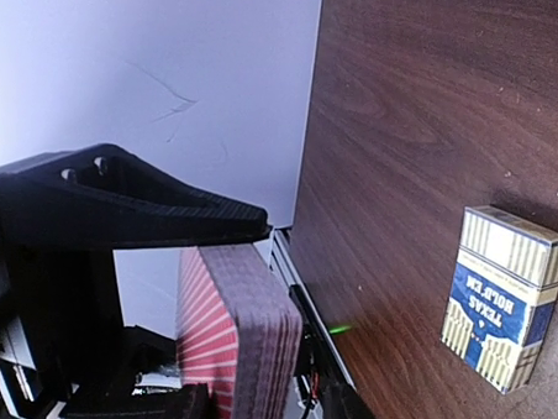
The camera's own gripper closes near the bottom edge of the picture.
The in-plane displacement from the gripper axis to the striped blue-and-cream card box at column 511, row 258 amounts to 12.6 centimetres to the right and 2.5 centimetres down.
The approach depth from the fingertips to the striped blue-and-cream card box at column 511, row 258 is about 9.3 centimetres.
